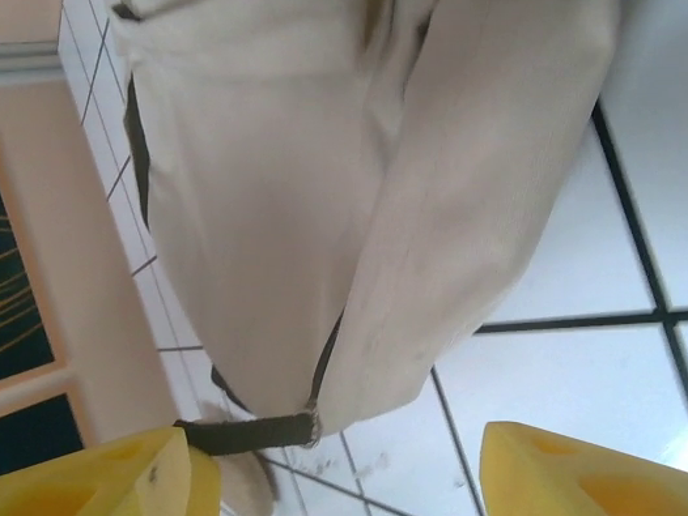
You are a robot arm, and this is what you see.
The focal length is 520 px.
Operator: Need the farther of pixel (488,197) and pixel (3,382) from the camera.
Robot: Farther: pixel (3,382)
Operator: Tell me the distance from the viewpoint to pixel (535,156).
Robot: It's about 0.134 m away.
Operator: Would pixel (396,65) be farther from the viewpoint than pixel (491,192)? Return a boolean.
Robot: True
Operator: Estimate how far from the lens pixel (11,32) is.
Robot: It's 0.625 m away.
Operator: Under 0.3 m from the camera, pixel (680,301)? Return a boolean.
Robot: True
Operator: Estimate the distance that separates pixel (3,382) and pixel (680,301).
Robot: The distance is about 0.714 m.
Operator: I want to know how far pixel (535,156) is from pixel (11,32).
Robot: Approximately 0.724 m.
